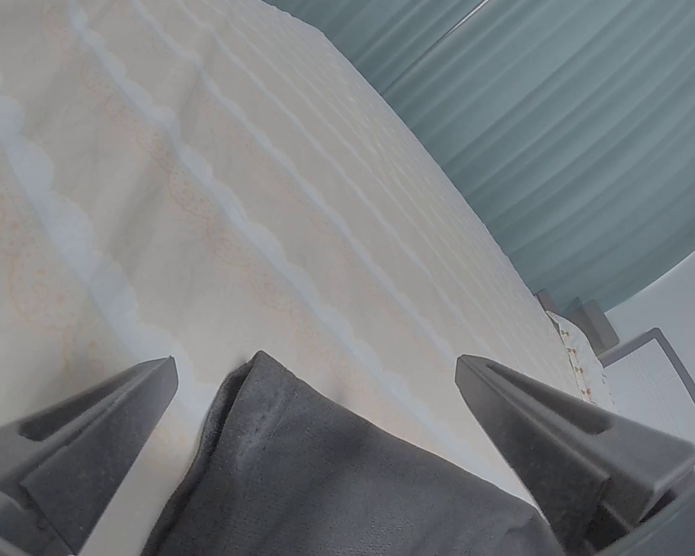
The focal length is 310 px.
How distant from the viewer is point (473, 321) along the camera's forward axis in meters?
0.365

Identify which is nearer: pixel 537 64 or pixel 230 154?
pixel 230 154

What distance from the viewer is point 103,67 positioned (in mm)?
108

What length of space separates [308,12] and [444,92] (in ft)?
2.237

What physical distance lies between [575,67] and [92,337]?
5.137 ft

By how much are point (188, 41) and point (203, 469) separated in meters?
0.288

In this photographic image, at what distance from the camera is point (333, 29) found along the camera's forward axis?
3.313 ft

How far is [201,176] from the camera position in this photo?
138 millimetres

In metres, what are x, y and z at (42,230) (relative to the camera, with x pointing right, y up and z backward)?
(-0.097, 0.010, -0.070)

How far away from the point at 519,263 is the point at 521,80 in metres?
0.864

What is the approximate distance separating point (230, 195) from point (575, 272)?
183.8 centimetres

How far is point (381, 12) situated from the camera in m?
0.938

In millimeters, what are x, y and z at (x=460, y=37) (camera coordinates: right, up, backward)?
(479, 916, -942)

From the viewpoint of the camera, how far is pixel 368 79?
3.621 ft

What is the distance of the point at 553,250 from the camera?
4.593 ft

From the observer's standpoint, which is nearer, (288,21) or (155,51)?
(155,51)

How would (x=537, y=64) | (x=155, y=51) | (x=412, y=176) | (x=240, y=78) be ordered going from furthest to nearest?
(x=537, y=64), (x=412, y=176), (x=240, y=78), (x=155, y=51)

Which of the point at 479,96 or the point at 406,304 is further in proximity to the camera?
the point at 479,96

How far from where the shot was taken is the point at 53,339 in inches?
2.55

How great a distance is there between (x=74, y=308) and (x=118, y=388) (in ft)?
0.104

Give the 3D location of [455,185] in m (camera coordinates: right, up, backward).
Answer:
(0.489, 0.397, -1.293)

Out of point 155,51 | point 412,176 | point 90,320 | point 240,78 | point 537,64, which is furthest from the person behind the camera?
point 537,64

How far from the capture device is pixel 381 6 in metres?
0.924
